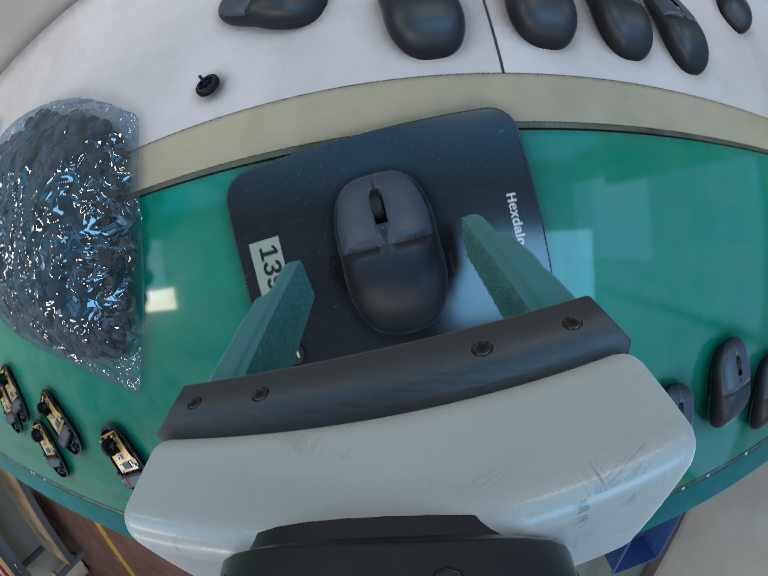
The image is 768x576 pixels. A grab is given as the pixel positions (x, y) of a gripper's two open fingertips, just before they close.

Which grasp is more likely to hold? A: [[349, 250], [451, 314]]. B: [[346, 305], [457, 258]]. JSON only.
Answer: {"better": "B", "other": "finger_hits_object"}

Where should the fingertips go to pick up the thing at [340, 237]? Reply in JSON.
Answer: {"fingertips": [[329, 268], [455, 238]]}

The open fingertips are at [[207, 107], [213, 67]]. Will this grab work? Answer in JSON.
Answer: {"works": true}

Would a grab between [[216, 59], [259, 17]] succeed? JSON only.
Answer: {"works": false, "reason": "misses"}

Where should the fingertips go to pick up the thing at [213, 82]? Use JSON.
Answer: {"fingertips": [[195, 107], [226, 66]]}

